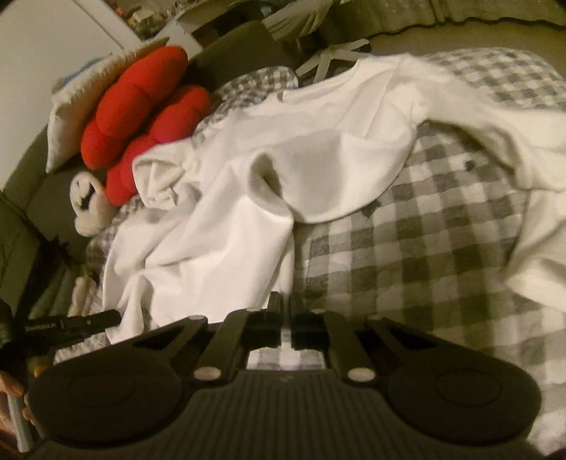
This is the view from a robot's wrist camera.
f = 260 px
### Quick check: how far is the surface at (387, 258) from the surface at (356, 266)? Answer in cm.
About 2.1cm apart.

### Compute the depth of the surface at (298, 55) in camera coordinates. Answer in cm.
Approximately 143.5cm.

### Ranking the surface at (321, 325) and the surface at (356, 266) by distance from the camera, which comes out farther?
The farther one is the surface at (356, 266).

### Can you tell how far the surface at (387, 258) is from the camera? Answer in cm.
Roughly 15.4cm.

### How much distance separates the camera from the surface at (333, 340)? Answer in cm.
7.4cm.

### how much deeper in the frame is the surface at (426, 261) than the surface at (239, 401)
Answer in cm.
The surface at (426, 261) sits 9.2cm further back.

